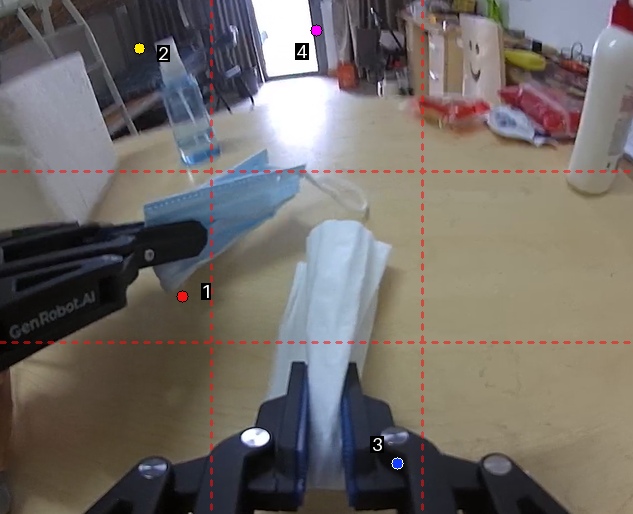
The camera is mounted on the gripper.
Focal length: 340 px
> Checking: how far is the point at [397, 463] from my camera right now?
Around 0.064 m
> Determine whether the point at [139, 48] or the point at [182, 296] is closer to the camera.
The point at [182, 296]
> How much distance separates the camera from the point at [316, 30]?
Around 2.955 m
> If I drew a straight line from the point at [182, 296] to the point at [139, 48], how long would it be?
Around 4.165 m
